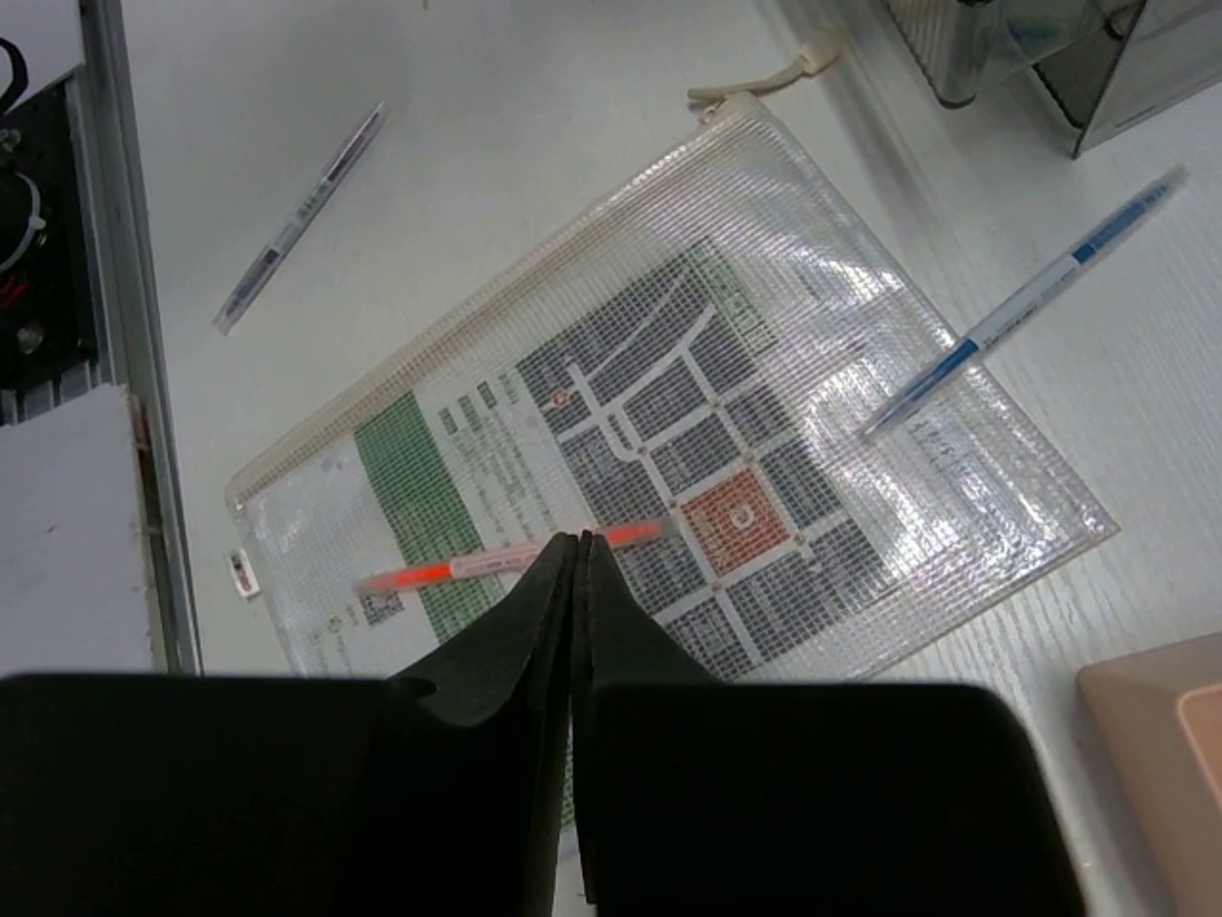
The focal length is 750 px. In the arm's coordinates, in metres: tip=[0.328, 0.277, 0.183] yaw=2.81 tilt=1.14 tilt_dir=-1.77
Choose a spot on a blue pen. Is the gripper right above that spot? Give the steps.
Blue pen: pixel (1058, 276)
Where the gripper would land: (710, 603)
Offset right in the image ≈ 0.138 m
Offset up in the image ≈ 0.119 m
Image right, in the arm's axes = (cos(yaw), sin(yaw)) = (cos(2.81), sin(2.81)) = (-0.946, 0.326)
Image up, in the arm's axes = (-sin(yaw), cos(yaw)) = (-0.326, -0.946)
Move = offset right * image right + offset up * image up = 0.138 * (-0.946, 0.326) + 0.119 * (-0.326, -0.946) = (-0.169, -0.068) m
New position = tip + move = (0.328, 0.277) + (-0.169, -0.068) = (0.159, 0.209) m
Length of the move = sqrt((-0.169)^2 + (-0.068)^2) = 0.182 m
Lined up (within 0.02 m)? 0.182 >= 0.02, so no
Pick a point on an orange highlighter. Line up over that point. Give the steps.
Orange highlighter: pixel (510, 558)
Where the gripper would land: (710, 603)
Offset right in the image ≈ -0.084 m
Offset up in the image ≈ 0.020 m
Image right, in the arm's axes = (cos(yaw), sin(yaw)) = (cos(2.81), sin(2.81)) = (-0.946, 0.326)
Image up, in the arm's axes = (-sin(yaw), cos(yaw)) = (-0.326, -0.946)
Move = offset right * image right + offset up * image up = -0.084 * (-0.946, 0.326) + 0.020 * (-0.326, -0.946) = (0.073, -0.046) m
New position = tip + move = (0.328, 0.277) + (0.073, -0.046) = (0.401, 0.231) m
Length of the move = sqrt(0.073^2 + (-0.046)^2) = 0.086 m
Lined up to begin with (within 0.02 m)? 0.086 >= 0.02, so no
